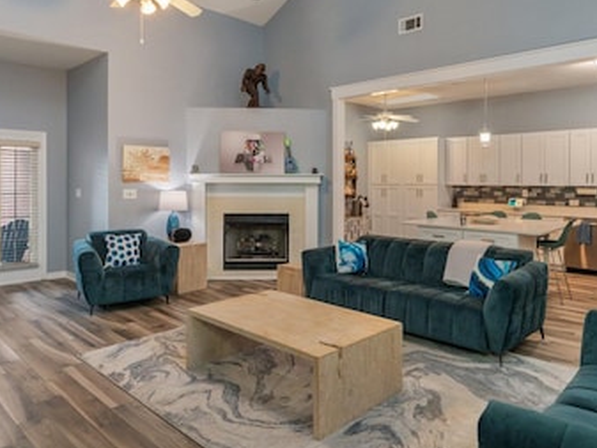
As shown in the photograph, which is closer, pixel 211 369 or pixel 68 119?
pixel 211 369

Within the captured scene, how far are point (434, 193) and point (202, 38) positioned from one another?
466 cm

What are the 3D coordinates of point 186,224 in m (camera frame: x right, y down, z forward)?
(-1.55, -0.03, 6.81)

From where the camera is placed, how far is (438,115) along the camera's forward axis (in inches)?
337

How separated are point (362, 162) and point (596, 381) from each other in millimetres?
7289

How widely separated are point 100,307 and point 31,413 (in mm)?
2369

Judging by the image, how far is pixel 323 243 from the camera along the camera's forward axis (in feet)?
22.5

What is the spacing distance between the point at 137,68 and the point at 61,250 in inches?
113

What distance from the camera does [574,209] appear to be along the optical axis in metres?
7.30

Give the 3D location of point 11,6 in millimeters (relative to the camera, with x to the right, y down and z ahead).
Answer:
(-3095, -2378, 5151)

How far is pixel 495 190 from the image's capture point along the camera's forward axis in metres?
8.23

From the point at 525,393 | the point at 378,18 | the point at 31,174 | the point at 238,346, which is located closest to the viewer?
the point at 525,393

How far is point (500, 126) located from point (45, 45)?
6819 millimetres

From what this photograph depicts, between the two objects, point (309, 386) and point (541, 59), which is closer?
point (309, 386)

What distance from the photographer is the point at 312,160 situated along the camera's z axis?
6.72 metres

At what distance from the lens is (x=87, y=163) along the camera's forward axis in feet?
21.4

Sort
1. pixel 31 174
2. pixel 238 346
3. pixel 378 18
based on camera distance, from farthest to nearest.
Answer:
pixel 31 174
pixel 378 18
pixel 238 346

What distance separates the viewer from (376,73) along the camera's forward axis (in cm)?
584

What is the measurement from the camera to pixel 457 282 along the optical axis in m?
4.09

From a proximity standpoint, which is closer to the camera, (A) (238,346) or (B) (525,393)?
(B) (525,393)

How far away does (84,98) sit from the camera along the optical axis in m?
6.53

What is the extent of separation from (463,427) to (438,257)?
185 cm

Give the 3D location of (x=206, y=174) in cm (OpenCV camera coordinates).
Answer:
(-126, -71, 662)
